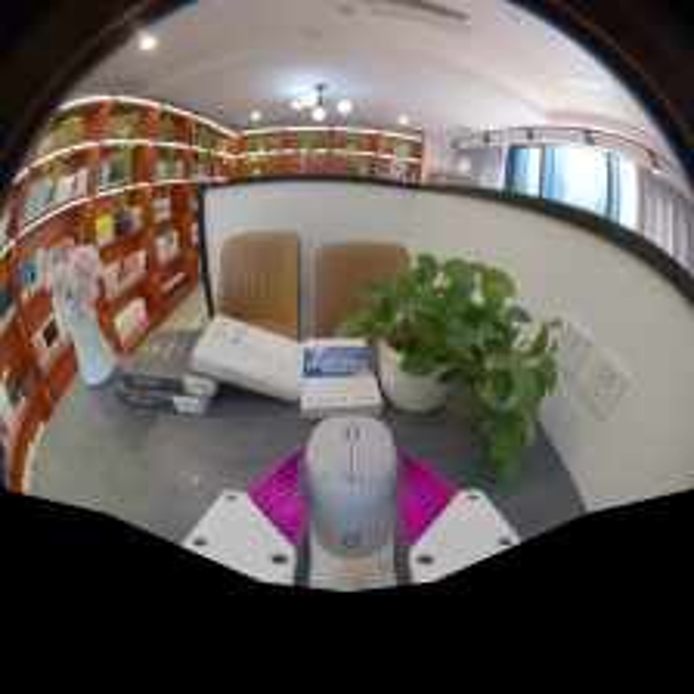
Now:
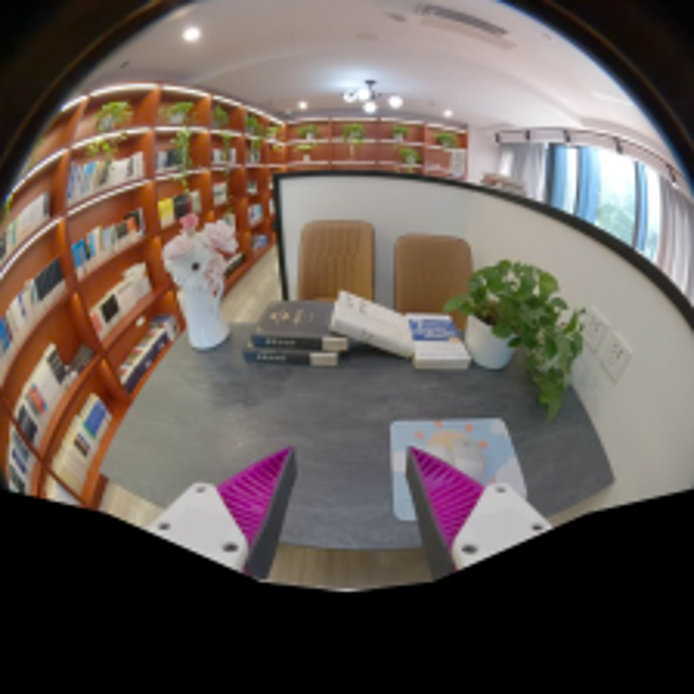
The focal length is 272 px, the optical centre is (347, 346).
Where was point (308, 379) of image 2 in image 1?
[170, 429]
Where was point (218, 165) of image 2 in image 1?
[161, 180]
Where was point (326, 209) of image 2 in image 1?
[250, 220]
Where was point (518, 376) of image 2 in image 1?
[459, 422]
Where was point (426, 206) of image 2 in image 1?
[360, 211]
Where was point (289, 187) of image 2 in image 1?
[213, 198]
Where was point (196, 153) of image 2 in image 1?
[139, 167]
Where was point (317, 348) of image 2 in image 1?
[180, 391]
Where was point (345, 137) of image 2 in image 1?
[296, 148]
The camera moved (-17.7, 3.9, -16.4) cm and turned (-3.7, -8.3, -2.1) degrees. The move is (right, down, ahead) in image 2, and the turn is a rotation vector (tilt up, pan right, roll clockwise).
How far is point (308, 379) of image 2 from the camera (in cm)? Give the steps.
Match in image 1: (170, 429)
Lens distortion: too large to triangulate
Depth ≈ 60.8 cm
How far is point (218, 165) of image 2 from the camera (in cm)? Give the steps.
Match in image 1: (161, 180)
Lens distortion: too large to triangulate
Depth ≈ 212.8 cm
